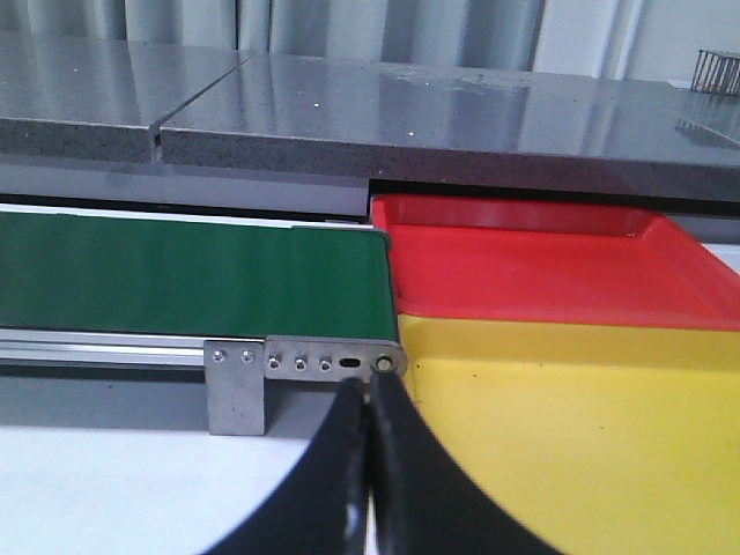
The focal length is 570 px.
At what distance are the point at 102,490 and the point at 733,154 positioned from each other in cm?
70.0

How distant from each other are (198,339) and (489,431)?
0.187 metres

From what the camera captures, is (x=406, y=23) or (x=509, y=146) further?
(x=406, y=23)

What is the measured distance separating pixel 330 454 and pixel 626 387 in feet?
1.245

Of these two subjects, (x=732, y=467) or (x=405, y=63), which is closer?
(x=732, y=467)

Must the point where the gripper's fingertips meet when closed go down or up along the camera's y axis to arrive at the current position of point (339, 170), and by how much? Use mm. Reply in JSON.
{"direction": "up", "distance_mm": 131}

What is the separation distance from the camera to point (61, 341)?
31.5cm

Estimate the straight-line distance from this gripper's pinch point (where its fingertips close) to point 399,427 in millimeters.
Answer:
27

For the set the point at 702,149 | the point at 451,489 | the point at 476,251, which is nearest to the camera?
the point at 451,489

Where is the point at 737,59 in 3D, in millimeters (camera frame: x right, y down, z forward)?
(682, -376, 1055)

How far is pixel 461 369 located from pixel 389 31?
3.007 ft

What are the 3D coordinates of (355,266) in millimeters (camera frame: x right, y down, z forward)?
(-8, 2, 404)

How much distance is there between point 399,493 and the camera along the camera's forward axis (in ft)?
0.241

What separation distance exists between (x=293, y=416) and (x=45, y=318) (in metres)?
0.155

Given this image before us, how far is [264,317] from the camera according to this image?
337 mm

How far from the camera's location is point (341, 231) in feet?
1.485

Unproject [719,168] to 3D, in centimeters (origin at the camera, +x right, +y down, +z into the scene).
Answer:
(36.9, -10.0, 60.1)

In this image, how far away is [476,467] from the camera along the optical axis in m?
0.332

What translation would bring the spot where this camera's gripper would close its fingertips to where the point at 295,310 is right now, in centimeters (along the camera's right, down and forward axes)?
(-4.6, -0.4, 22.9)

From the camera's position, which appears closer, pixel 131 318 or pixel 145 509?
pixel 145 509

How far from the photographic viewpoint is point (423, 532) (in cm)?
6.4

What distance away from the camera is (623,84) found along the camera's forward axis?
1.075 metres

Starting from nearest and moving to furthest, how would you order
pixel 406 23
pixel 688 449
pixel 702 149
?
1. pixel 688 449
2. pixel 702 149
3. pixel 406 23

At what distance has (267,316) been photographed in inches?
13.33

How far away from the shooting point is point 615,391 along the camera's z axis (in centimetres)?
40.3

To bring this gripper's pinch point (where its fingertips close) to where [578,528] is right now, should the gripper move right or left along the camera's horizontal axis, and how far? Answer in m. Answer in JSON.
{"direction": "right", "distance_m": 0.108}

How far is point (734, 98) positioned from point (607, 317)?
0.836 m
